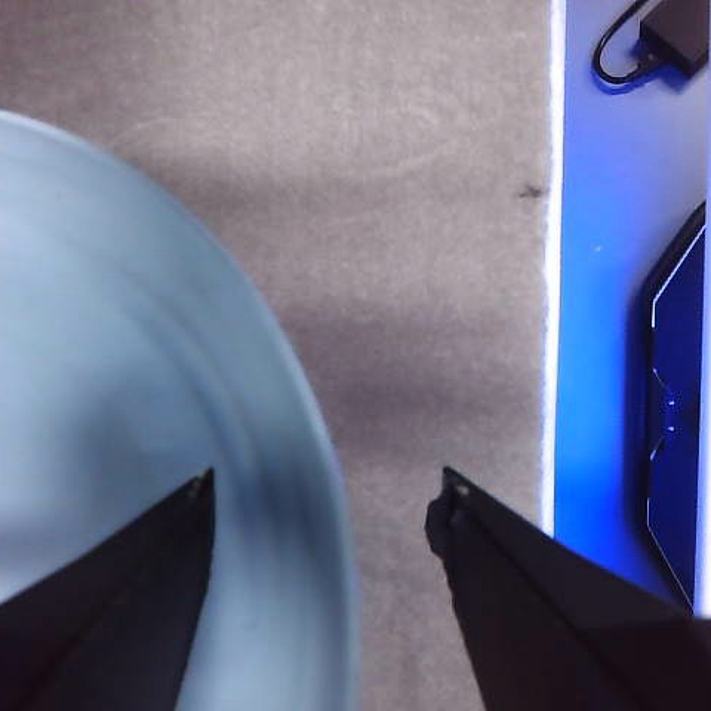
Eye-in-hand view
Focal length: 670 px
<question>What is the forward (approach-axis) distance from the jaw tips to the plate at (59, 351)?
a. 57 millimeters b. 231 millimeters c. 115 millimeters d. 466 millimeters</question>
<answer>a</answer>
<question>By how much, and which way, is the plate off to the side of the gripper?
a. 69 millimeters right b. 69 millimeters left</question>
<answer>b</answer>
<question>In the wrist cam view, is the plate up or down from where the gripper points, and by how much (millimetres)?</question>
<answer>12 millimeters up</answer>
